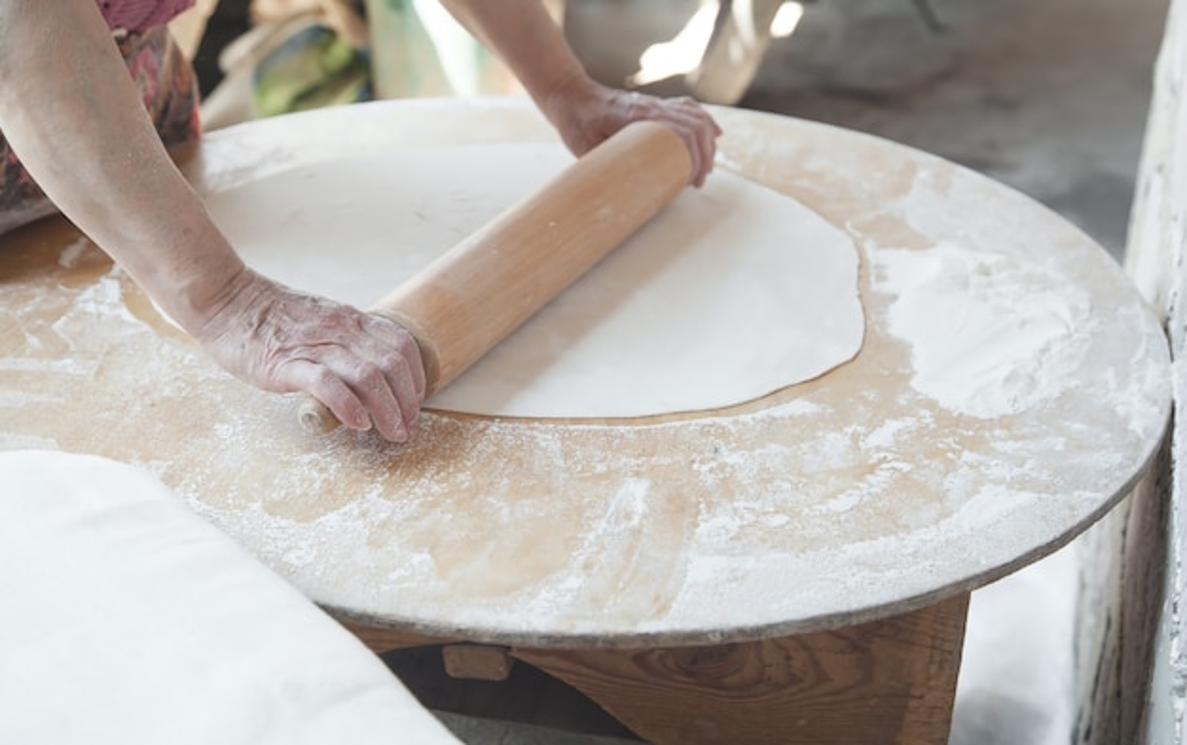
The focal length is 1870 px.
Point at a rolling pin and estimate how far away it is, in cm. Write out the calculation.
Position in the image: (528, 254)
Edges: (304, 425), (679, 137)
Span in pixels = √((679 − 304)² + (425 − 137)²) = 473 px
True span ≈ 36.9 cm
Depth = focal length × true span / span in pixels = 1870 × 36.9 / 473 = 145.9 cm
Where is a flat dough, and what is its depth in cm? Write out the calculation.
Position in the image: (600, 332)
Edges: (207, 201), (861, 332)
Span in pixels = √((861 − 207)² + (332 − 201)²) = 667 px
True span ≈ 54.3 cm
Depth = focal length × true span / span in pixels = 1870 × 54.3 / 667 = 152.2 cm
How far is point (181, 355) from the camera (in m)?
1.401
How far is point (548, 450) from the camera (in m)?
1.306
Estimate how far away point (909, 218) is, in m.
1.613
